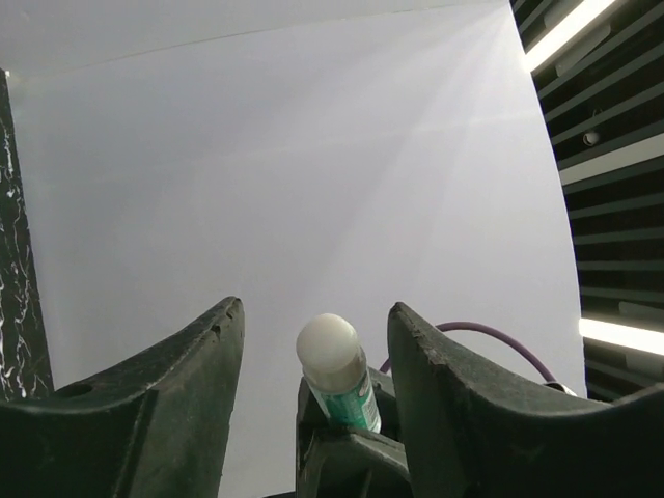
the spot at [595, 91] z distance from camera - 2.443 metres.
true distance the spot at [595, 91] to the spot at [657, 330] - 1.319 metres.
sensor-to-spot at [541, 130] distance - 0.845 metres.
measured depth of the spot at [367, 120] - 0.843 metres.
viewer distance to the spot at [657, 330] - 2.394 metres.
